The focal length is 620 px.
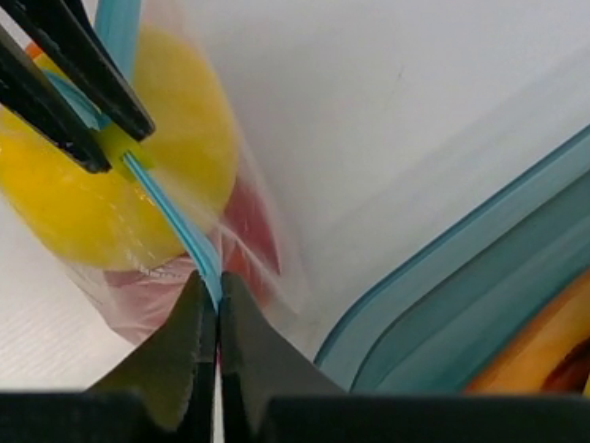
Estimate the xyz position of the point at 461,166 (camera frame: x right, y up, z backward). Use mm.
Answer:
(84, 28, -328)

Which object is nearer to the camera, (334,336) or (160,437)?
(160,437)

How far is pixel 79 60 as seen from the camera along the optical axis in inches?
4.52

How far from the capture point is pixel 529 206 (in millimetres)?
233

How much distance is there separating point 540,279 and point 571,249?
2.3 cm

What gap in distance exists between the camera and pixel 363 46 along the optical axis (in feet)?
1.153

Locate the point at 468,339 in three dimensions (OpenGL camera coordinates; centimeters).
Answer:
(7.9, -5.4, -29.5)

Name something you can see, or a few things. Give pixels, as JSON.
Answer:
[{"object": "tray", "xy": [503, 255]}, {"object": "yellow fruit", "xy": [139, 154]}, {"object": "zipper", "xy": [171, 209]}]

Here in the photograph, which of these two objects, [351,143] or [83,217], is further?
[351,143]

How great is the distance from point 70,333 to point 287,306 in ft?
0.350

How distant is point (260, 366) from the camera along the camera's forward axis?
0.291 feet

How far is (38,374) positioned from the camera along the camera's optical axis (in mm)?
287

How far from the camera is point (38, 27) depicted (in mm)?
107

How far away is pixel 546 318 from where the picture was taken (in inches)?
10.90

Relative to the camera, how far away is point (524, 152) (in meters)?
0.332

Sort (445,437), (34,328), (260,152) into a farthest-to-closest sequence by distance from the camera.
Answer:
(260,152)
(34,328)
(445,437)

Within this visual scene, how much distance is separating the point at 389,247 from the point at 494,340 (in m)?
0.063

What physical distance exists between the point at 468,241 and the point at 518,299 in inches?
3.60
